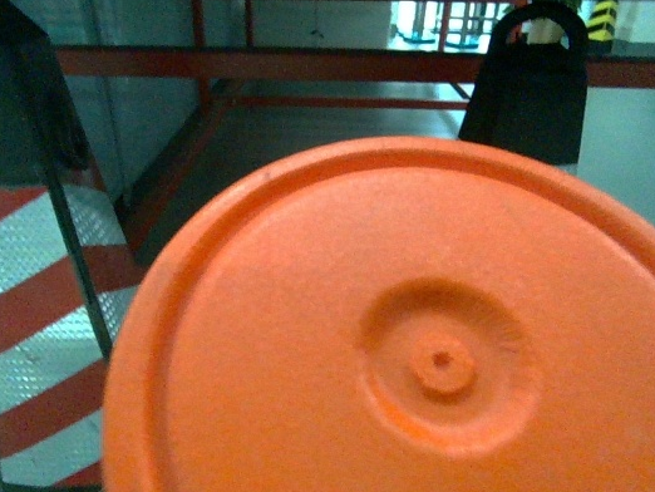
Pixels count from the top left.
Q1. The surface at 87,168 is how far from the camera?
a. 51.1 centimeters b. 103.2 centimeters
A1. a.

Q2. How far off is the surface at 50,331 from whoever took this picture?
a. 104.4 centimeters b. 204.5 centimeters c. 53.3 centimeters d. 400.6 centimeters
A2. c.

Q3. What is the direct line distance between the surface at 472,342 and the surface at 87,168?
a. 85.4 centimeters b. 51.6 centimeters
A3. b.

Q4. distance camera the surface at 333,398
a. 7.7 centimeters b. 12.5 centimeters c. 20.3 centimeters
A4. a.

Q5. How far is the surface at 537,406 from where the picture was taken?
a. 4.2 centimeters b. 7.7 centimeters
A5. b.

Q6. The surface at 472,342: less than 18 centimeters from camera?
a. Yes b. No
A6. a.

